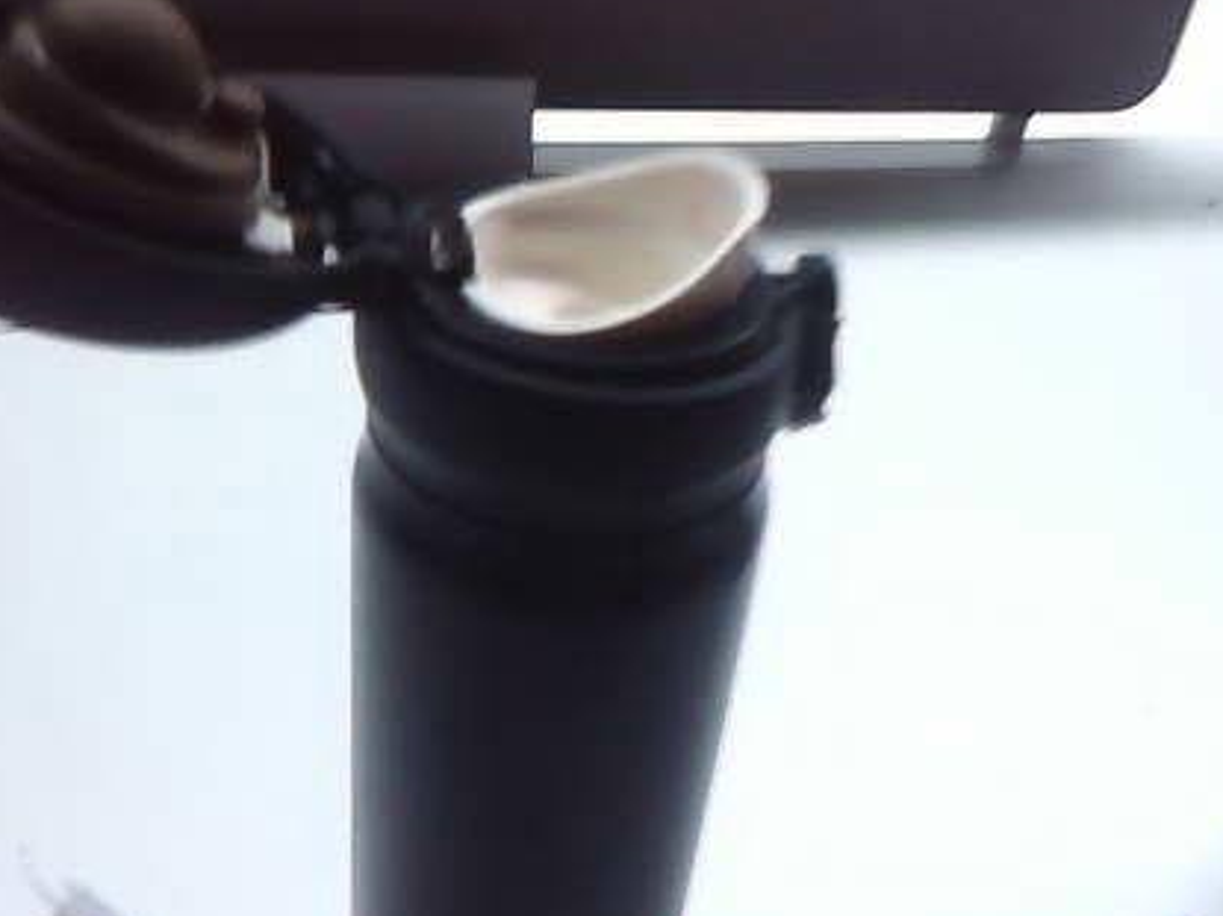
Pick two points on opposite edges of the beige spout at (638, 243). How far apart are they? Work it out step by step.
True size: about 4.1 cm
Edges: (470, 280), (764, 216)
Apparent size = sqrt((764 - 470)^2 + (280 - 216)^2) = 301 px
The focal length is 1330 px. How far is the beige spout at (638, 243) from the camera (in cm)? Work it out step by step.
Depth = focal length * true size / apparent size = 1330 * 4.1 / 301 = 18.1 cm
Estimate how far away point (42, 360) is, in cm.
47.9
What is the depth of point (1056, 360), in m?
0.608
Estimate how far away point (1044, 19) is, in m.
0.757
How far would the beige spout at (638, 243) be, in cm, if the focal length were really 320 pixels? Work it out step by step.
Depth = focal length * true size / apparent size = 320 * 4.1 / 301 = 4.4 cm
